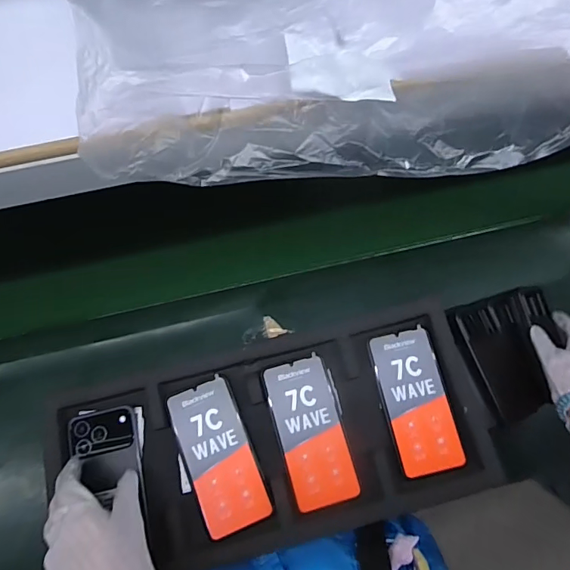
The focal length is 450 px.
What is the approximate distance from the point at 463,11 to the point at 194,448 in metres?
0.474

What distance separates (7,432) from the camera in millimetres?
648

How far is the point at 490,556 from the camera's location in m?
1.371

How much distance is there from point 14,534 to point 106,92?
26.40 inches

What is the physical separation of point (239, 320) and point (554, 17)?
0.570 metres

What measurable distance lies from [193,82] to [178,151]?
0.056 m

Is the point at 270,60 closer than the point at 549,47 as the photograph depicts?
No

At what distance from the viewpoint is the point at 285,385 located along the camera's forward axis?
528mm

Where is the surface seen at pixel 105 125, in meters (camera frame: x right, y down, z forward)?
(-0.120, -0.107, 0.302)

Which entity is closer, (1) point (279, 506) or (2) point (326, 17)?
(2) point (326, 17)

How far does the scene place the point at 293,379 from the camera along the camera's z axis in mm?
531

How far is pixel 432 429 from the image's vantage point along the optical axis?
51.7 centimetres

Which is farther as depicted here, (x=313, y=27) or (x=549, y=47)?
(x=313, y=27)

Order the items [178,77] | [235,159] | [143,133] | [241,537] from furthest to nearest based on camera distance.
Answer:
[241,537] → [235,159] → [143,133] → [178,77]

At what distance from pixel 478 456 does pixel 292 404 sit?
216 mm

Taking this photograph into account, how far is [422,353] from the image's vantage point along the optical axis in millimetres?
539

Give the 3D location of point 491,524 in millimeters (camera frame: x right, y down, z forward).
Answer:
(635, 738, 1387)

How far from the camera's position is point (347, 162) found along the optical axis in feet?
1.146

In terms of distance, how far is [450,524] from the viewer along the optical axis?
4.735 ft

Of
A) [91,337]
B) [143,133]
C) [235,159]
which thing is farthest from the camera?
[91,337]

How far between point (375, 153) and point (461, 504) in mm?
1441

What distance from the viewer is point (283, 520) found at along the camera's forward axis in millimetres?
481

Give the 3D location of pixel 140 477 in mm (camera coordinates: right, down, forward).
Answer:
(-160, 212, 496)
